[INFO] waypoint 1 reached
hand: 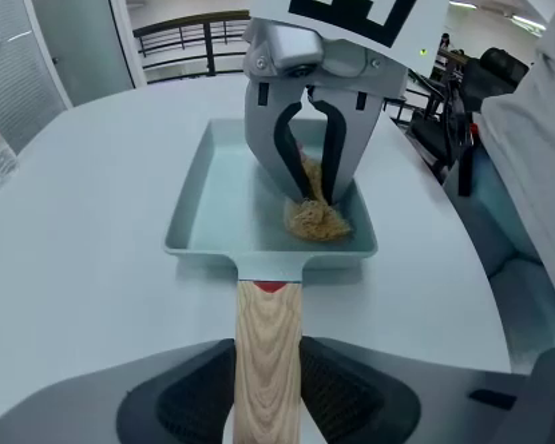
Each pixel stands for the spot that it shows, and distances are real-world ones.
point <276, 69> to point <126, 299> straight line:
0.198 metres.
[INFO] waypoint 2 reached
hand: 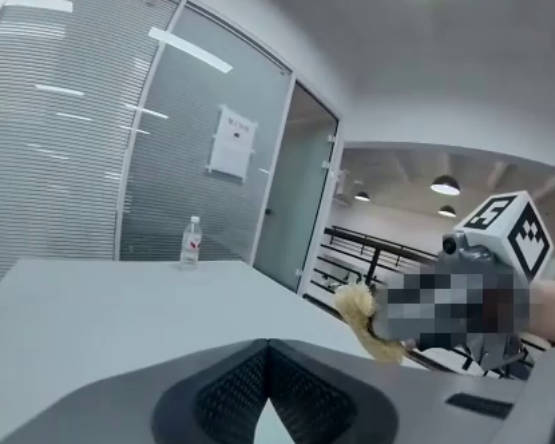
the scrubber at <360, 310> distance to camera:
0.147 metres.
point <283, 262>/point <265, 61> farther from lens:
Point <283, 262>.
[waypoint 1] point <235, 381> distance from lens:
0.086 metres.
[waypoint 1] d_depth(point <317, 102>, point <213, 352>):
0.050 metres.
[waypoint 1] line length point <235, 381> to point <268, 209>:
0.152 metres.
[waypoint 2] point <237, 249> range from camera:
1.522 metres.
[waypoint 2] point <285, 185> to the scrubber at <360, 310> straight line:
2.331 metres.
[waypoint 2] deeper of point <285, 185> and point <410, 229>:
Point <410, 229>.
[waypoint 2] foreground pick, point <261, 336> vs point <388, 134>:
Point <261, 336>.
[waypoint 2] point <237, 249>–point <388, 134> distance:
1.851 metres.
